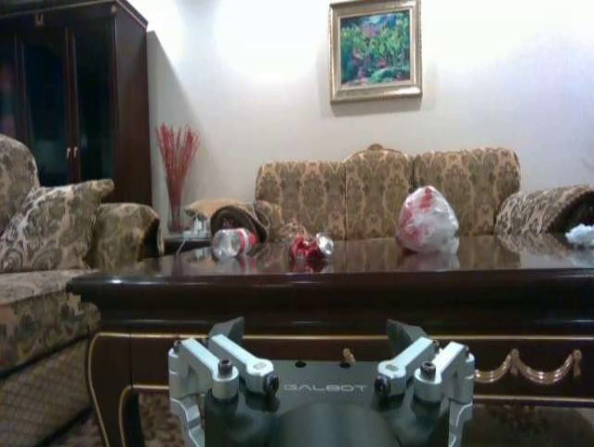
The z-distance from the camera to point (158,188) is 3.11 meters.
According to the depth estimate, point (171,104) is 3.07 meters from the camera.
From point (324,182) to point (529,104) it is 1.84 meters.
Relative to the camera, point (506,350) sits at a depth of 0.60 meters.
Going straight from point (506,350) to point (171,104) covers 3.19 meters.
